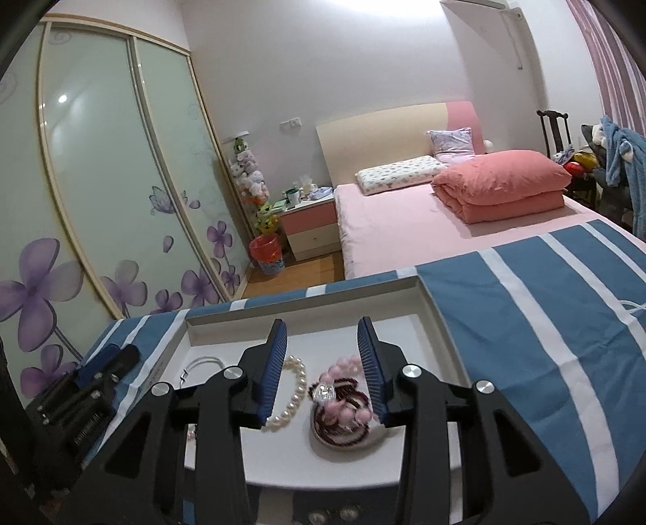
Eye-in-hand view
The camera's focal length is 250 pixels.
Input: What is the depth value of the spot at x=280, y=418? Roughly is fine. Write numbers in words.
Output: nineteen centimetres
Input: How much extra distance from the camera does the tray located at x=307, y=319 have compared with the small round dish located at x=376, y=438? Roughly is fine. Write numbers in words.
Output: fourteen centimetres
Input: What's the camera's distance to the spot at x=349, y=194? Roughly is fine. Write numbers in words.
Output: one hundred eighty centimetres
